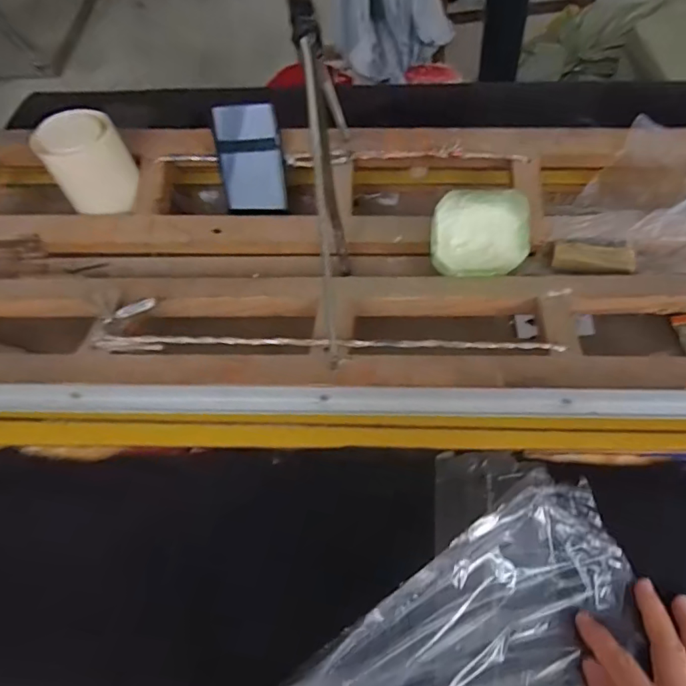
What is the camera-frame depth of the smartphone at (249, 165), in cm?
56.3
